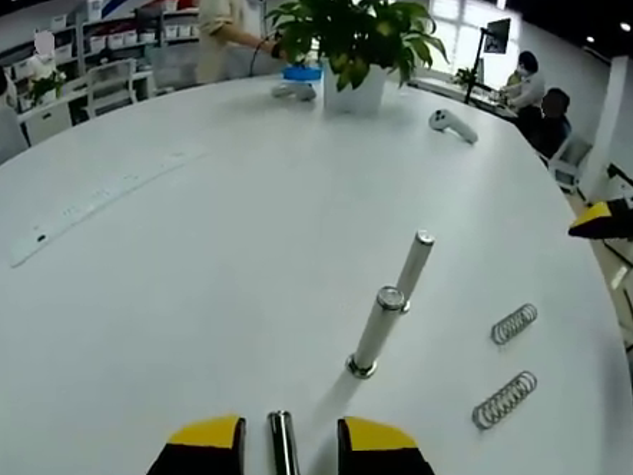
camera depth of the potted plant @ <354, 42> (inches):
21
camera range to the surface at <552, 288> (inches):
9
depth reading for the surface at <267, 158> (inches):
15
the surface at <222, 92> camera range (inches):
34
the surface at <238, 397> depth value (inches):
5
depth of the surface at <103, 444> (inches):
4
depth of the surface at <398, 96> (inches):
43
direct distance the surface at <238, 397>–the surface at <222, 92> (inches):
37
